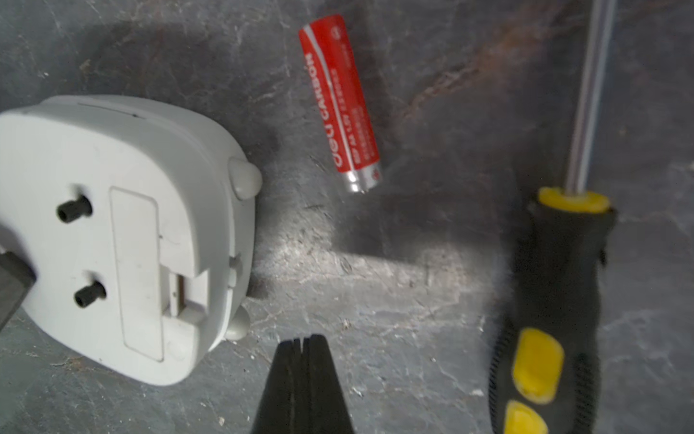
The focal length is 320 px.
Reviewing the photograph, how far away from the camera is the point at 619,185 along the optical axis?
0.325ft

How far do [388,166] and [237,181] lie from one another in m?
0.051

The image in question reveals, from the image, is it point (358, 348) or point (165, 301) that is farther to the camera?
point (358, 348)

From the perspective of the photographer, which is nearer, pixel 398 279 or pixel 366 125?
pixel 366 125

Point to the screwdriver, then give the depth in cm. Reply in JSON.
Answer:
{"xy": [554, 327], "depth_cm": 9.8}

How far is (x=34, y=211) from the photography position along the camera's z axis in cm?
9.6

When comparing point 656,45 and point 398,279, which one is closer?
point 656,45

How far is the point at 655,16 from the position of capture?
0.083 m

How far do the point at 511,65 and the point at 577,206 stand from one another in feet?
0.124

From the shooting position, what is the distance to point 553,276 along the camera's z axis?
95 mm

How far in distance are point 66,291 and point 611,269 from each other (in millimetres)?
178

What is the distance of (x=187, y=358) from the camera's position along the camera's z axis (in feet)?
0.354

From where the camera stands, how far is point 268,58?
0.100 meters

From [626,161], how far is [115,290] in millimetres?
156

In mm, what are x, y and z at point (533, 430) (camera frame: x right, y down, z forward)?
(51, 55, 106)

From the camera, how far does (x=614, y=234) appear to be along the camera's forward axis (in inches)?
4.12

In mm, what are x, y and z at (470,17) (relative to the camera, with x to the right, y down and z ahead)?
(33, -51, 88)

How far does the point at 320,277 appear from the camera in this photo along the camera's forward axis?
129mm
